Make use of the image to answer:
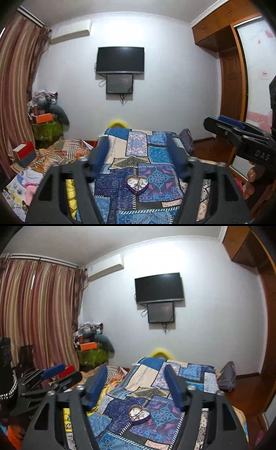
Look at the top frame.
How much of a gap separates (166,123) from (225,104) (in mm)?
1368

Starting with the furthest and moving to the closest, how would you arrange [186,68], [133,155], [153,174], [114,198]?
1. [186,68]
2. [133,155]
3. [153,174]
4. [114,198]

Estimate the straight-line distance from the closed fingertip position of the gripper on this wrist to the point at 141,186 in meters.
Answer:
0.359

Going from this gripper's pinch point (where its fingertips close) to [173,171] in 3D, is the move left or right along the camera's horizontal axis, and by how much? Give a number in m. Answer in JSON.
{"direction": "right", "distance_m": 0.182}

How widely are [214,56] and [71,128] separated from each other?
323.8 centimetres

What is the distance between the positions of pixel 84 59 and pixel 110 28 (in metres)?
0.705

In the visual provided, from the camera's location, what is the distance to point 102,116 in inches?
63.15

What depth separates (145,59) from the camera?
60.83 inches

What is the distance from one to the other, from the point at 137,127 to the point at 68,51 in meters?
1.825

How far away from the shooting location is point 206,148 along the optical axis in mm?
1665

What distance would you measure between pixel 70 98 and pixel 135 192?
1.682 metres

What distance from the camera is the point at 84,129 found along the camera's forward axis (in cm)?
158.9

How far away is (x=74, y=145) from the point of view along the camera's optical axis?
949 mm

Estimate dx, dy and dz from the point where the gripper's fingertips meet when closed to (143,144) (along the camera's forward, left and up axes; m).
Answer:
(0.728, -0.040, -0.247)

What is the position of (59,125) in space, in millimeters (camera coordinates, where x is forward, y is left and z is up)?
(1363, 1290, -230)

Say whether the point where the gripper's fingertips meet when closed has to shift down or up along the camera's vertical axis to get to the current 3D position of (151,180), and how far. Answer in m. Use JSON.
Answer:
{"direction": "down", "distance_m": 0.290}

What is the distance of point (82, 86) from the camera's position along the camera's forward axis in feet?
4.874

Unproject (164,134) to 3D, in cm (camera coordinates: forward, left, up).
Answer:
(100.7, -26.1, -23.5)

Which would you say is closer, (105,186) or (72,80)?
(105,186)

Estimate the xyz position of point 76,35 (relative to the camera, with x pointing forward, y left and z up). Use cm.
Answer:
(126.8, 109.2, 133.1)

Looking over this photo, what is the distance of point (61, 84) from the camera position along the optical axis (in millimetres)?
1418

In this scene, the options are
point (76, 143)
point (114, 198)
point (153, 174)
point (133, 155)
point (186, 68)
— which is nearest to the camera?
point (114, 198)

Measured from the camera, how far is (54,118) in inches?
47.72

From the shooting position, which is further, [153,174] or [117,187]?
[153,174]

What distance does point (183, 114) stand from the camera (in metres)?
1.772

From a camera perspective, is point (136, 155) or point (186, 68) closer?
point (136, 155)

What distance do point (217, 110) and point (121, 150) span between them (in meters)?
2.197
